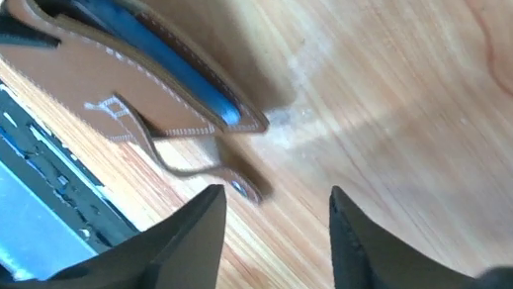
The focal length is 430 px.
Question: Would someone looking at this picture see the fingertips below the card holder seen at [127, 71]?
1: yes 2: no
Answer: 1

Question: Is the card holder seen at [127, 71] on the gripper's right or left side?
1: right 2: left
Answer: 2

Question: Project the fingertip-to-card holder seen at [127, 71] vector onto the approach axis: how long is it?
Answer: 15 millimetres

